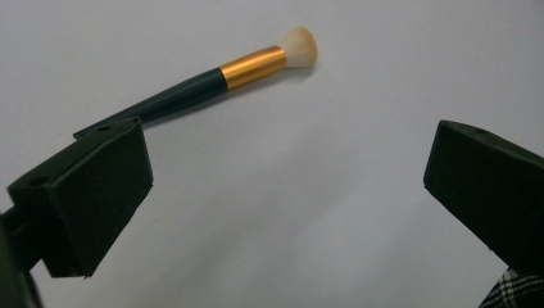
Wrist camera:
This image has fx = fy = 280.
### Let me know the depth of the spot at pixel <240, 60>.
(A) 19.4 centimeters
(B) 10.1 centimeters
(A)

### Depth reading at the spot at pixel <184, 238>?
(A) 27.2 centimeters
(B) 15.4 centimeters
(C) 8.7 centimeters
(B)

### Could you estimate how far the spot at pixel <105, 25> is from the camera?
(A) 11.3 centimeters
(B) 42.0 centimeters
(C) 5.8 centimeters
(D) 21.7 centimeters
(D)

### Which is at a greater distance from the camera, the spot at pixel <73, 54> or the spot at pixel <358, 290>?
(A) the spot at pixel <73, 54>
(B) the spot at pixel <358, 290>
(A)

